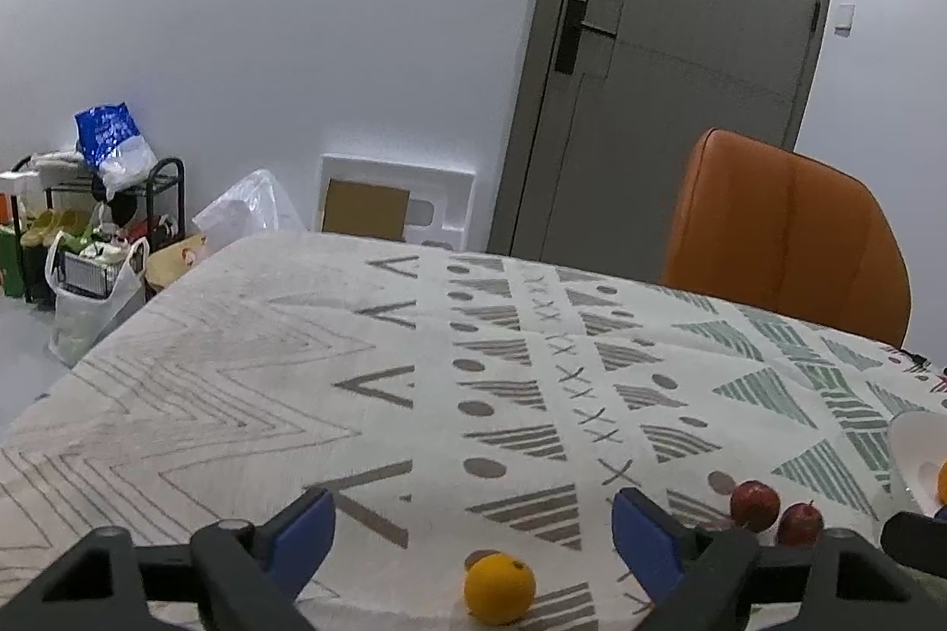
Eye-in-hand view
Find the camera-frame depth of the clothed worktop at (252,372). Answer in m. ~0.284 m
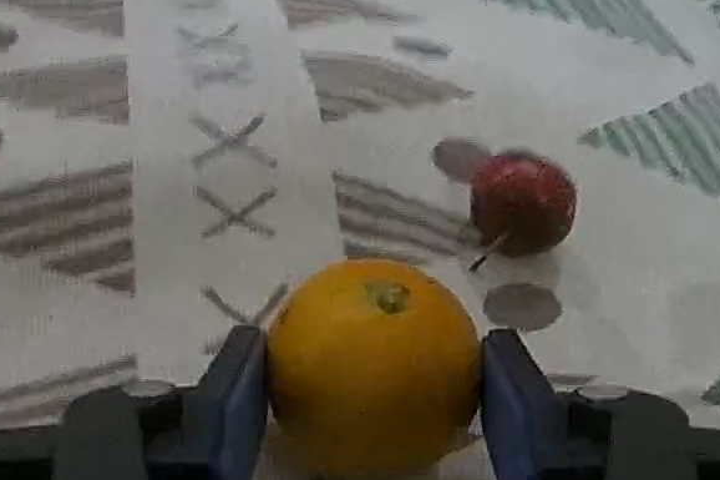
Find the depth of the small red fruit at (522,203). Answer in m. ~0.212 m
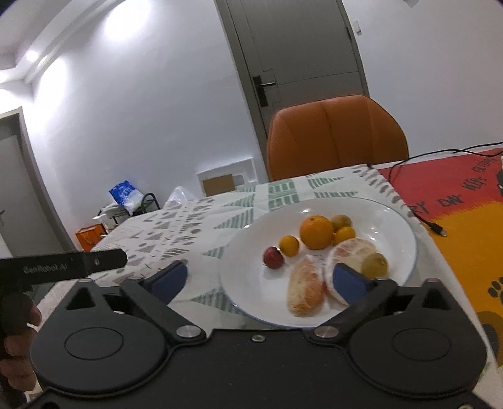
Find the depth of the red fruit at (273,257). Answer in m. ~0.261 m
